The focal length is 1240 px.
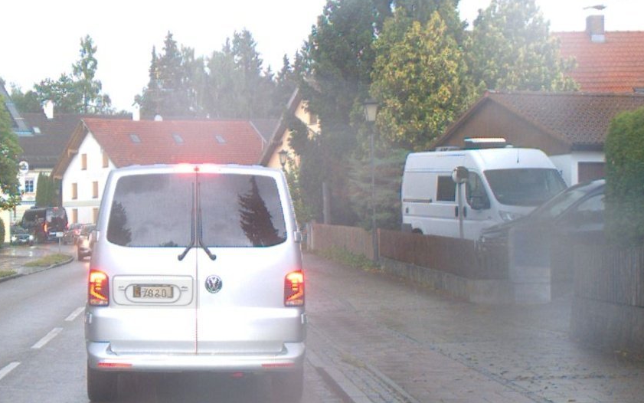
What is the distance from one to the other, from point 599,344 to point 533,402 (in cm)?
433

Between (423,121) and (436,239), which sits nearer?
(436,239)

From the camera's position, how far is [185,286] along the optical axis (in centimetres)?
977

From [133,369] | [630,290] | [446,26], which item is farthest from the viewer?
[446,26]

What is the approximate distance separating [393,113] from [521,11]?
4.71 metres

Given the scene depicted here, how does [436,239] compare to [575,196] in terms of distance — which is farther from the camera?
[436,239]

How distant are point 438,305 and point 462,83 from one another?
49.1 ft

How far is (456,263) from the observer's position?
75.4 feet

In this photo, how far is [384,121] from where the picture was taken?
34735 mm

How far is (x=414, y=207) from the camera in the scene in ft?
96.3

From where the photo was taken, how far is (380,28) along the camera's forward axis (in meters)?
40.7

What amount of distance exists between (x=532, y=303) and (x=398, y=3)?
1943 centimetres

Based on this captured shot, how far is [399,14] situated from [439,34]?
7.77 feet

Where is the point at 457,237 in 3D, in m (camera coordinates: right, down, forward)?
(2.42, 0.63, 22.72)

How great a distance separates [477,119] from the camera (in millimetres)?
31226

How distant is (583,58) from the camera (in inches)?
1740

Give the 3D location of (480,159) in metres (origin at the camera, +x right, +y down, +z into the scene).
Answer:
(3.31, -0.84, 26.71)

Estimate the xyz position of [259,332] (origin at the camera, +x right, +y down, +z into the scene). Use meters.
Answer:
(-0.49, 0.99, 9.81)

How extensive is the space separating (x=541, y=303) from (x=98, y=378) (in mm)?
12388

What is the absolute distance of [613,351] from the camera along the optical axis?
13217 mm

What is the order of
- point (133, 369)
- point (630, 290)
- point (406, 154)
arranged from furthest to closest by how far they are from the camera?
point (406, 154), point (630, 290), point (133, 369)

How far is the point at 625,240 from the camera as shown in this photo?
14.1 metres

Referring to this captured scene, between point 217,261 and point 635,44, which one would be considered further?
point 635,44
